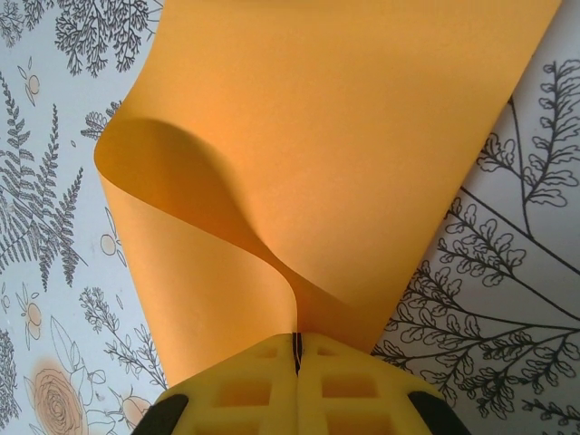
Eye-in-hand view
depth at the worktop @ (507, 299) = 2.8 in
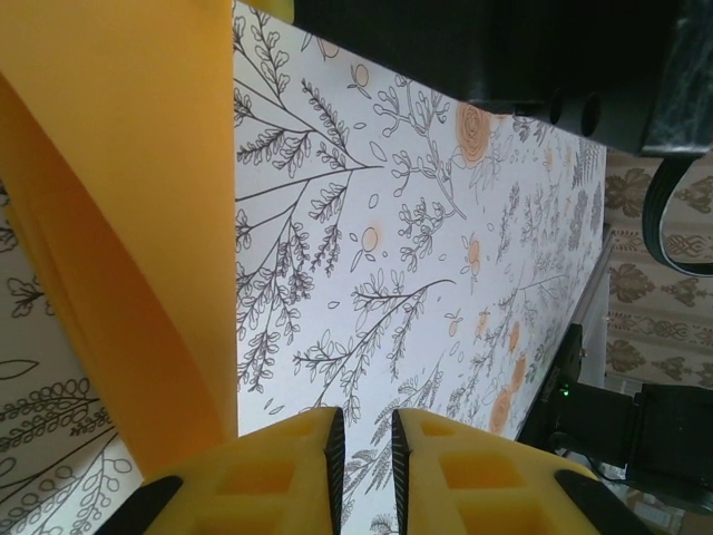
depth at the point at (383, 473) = 7.4 in
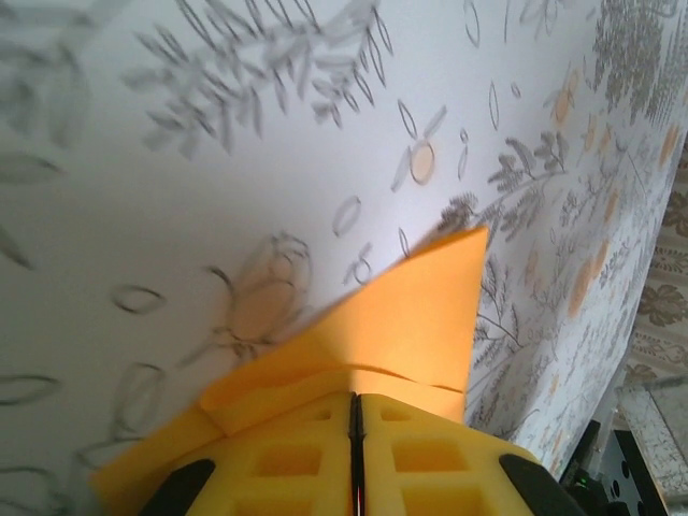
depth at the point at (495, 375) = 6.8 in
